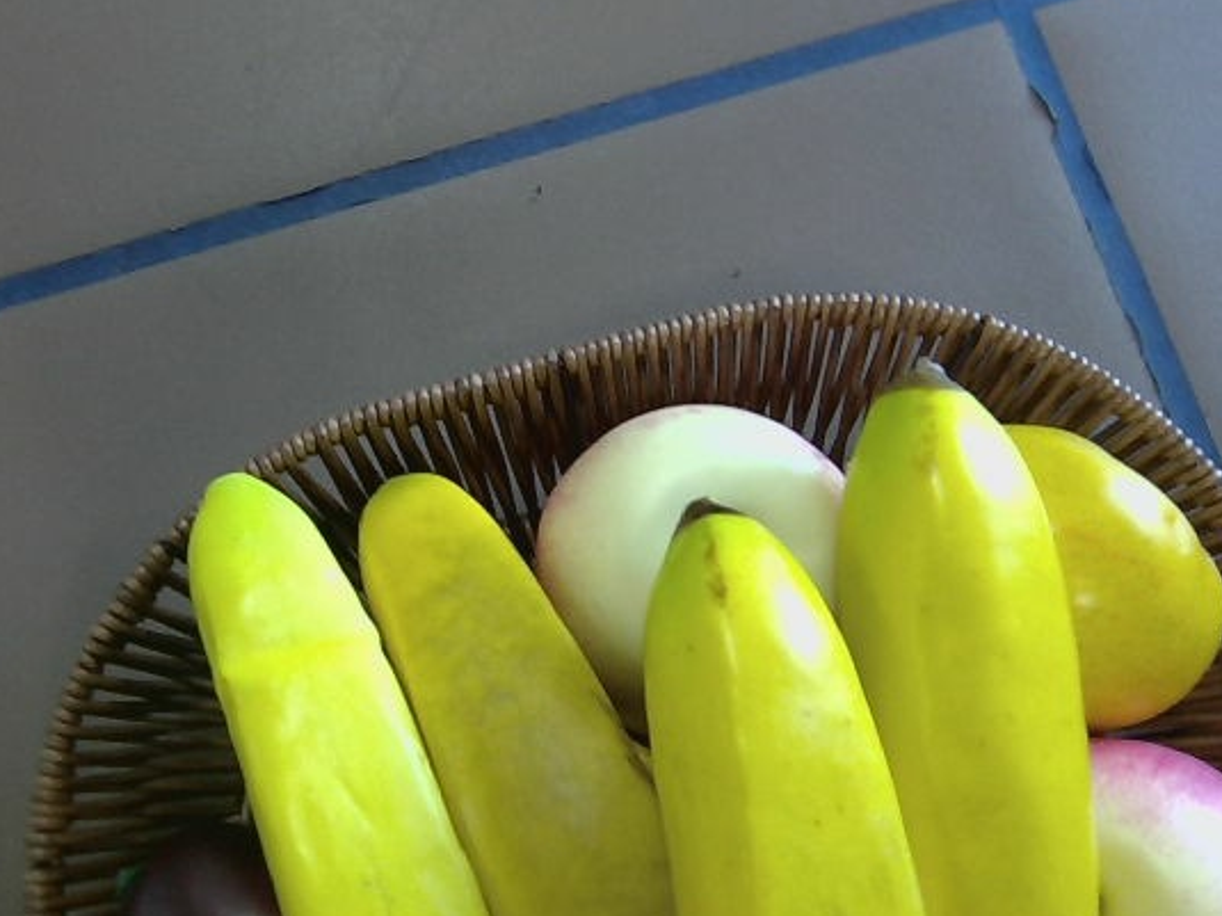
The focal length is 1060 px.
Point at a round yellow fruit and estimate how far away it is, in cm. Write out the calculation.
Location: (1147, 588)
Edge pixels: (1099, 446), (1170, 704)
Size in the image = √((1170 - 1099)² + (704 - 446)²) = 268 px
Real size ≈ 5.9 cm
Depth = focal length · real size / size in the image = 1060 · 5.9 / 268 = 23.3 cm
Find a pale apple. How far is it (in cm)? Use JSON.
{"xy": [615, 508], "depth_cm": 22.9}
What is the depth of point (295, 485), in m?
0.273
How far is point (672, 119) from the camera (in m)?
0.324
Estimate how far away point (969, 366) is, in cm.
27.0
